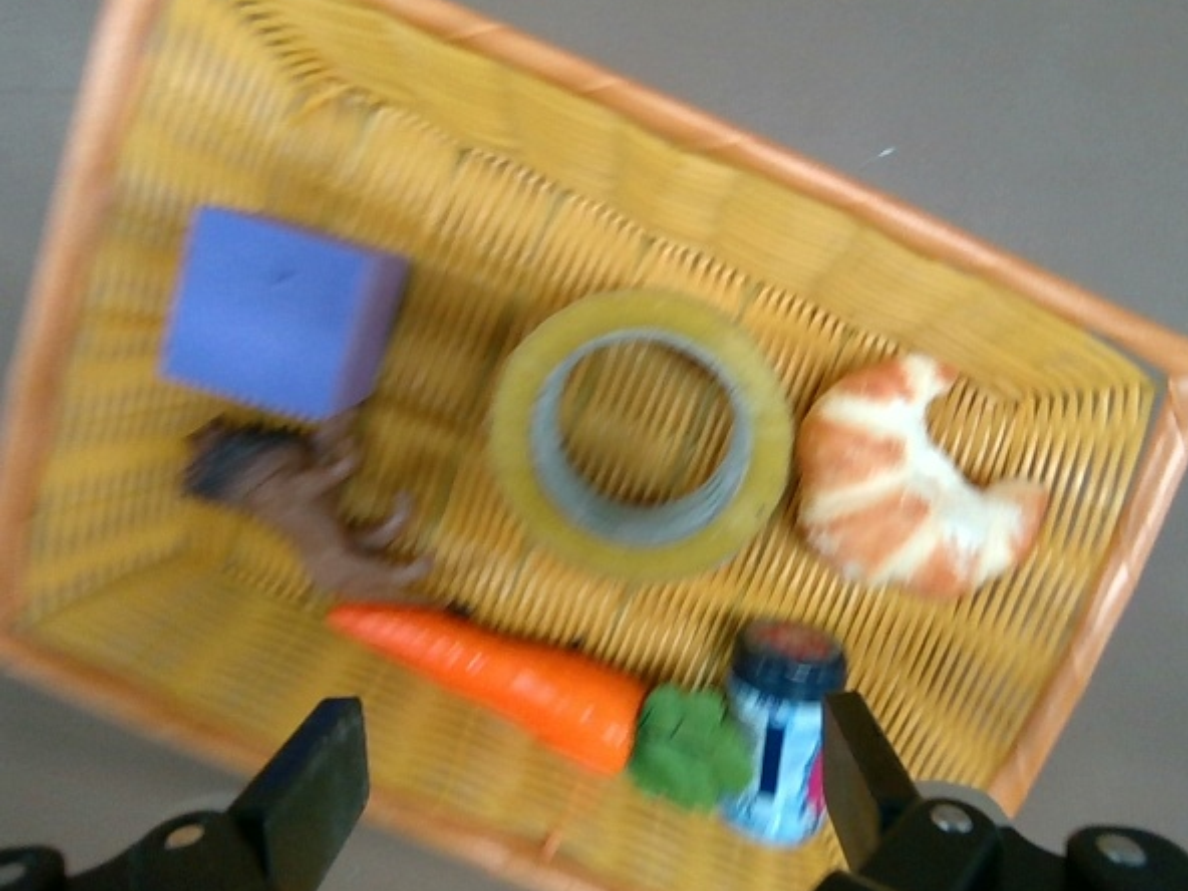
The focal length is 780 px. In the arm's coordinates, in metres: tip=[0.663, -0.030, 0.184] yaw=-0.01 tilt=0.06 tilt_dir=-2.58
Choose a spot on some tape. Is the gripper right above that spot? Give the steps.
Tape: at (679, 538)
Going straight down, the gripper lands at: (636, 514)
Gap right in the picture ~ 0.017 m
Gap up in the picture ~ -0.003 m
Picture right, in the arm's axes = (cos(yaw), sin(yaw)) = (cos(-0.01), sin(-0.01)) = (1.000, -0.010)
Picture up, in the arm's axes = (-sin(yaw), cos(yaw)) = (0.010, 1.000)
Move = gap right * picture right + gap up * picture up = 0.017 * (1.000, -0.010) + (-0.003) * (0.010, 1.000) = (0.017, -0.003) m
New position = tip + move = (0.663, -0.030) + (0.017, -0.003) = (0.680, -0.033) m
Length of the move = sqrt(0.017**2 + (-0.003)**2) = 0.017 m
Lined up (within 0.02 m)? 0.017 < 0.02, so yes
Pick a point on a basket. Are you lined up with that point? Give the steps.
Basket: at (269, 77)
Going straight down, the gripper lands at: (636, 514)
Gap right in the picture ~ -0.138 m
Gap up in the picture ~ 0.172 m
Picture right, in the arm's axes = (cos(yaw), sin(yaw)) = (cos(-0.01), sin(-0.01)) = (1.000, -0.010)
Picture up, in the arm's axes = (-sin(yaw), cos(yaw)) = (0.010, 1.000)
Move = gap right * picture right + gap up * picture up = -0.138 * (1.000, -0.010) + 0.172 * (0.010, 1.000) = (-0.136, 0.173) m
New position = tip + move = (0.663, -0.030) + (-0.136, 0.173) = (0.527, 0.143) m
Length of the move = sqrt((-0.136)**2 + 0.173**2) = 0.220 m
Lined up (within 0.02 m)? 0.220 >= 0.02, so no
